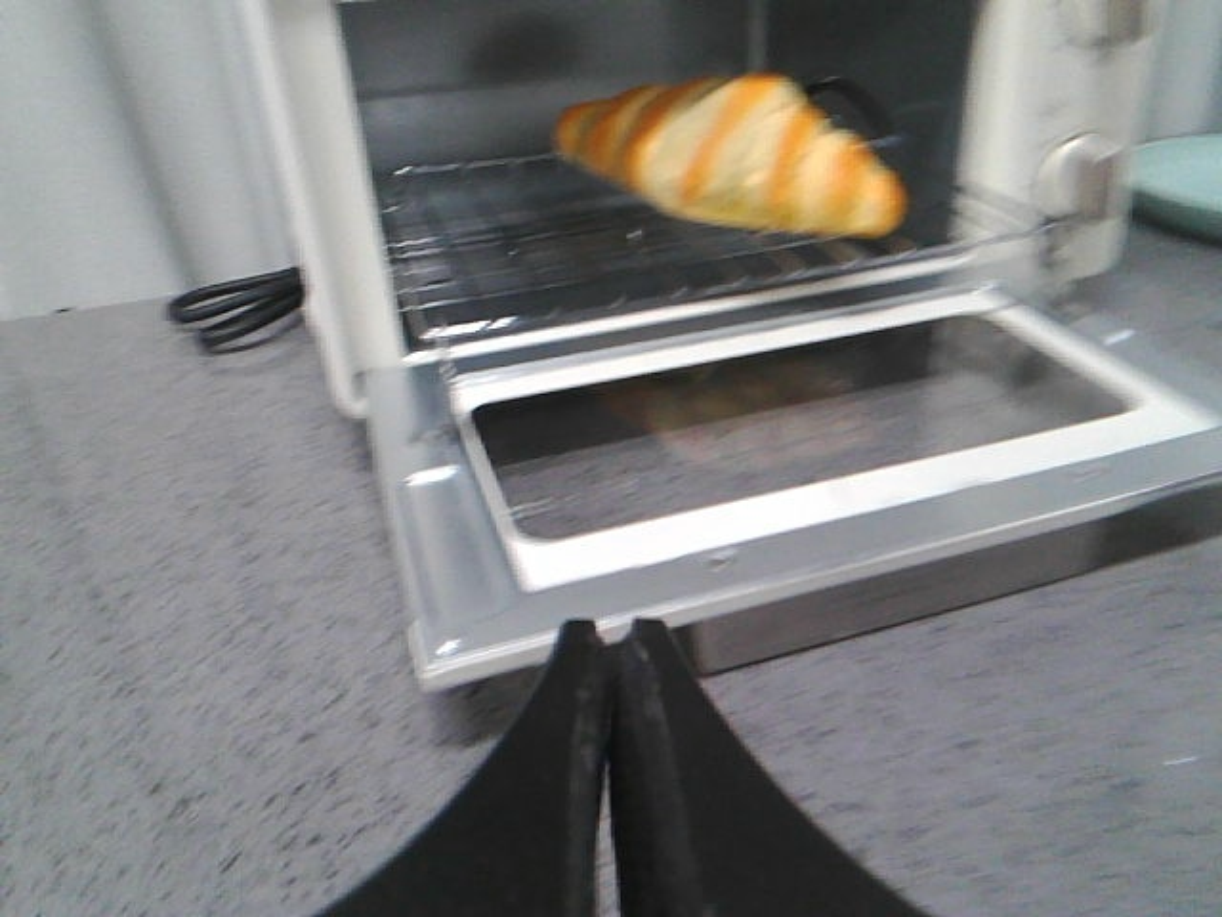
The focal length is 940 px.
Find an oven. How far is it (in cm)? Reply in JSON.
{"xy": [774, 444], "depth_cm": 37.5}
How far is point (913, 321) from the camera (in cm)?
39.8
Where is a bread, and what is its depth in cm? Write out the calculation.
Pixel: (739, 151)
Opposite edges: (725, 224), (738, 77)
Size in the image = √((738 − 725)² + (224 − 77)²) = 148 px
Physical size ≈ 5.6 cm
Distance from the camera = focal length × physical size ÷ size in the image = 940 × 5.6 ÷ 148 = 35.6 cm
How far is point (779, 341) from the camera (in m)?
0.38
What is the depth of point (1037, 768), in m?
0.23
